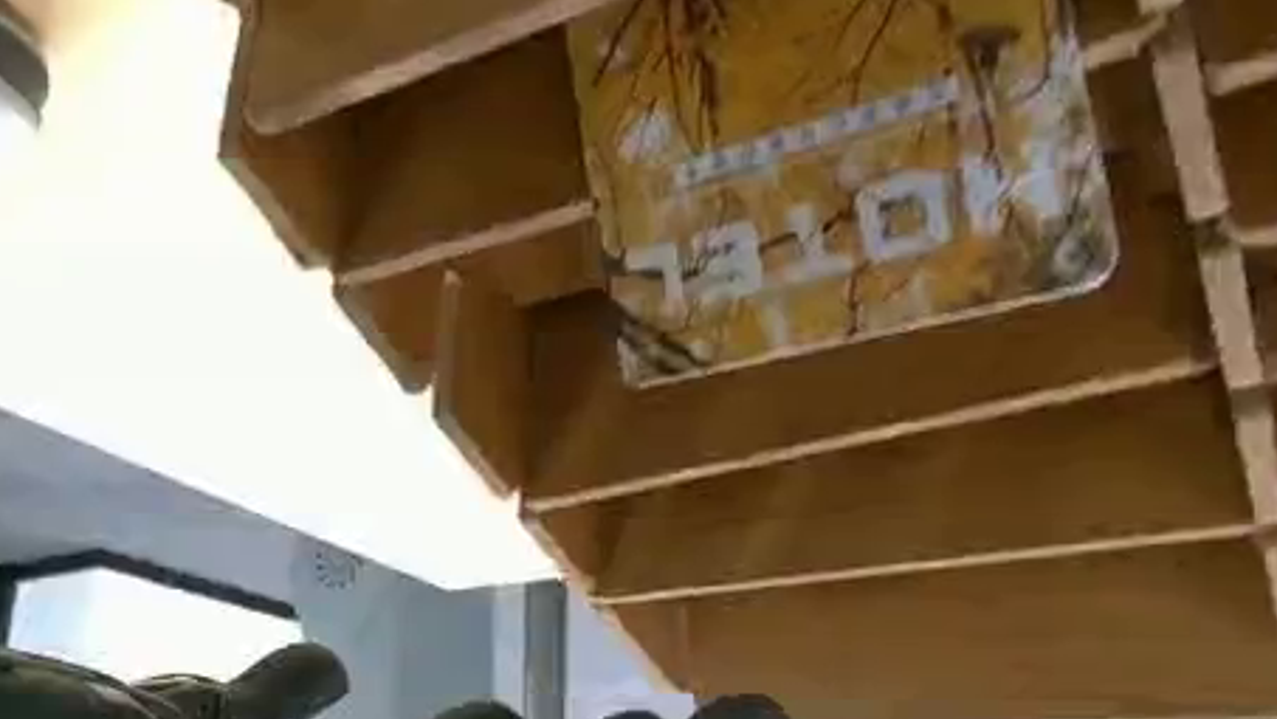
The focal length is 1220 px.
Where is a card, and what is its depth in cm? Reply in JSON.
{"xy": [849, 128], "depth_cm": 12.9}
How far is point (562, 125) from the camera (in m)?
0.160
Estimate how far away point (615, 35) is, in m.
0.144
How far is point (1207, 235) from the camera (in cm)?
13.3
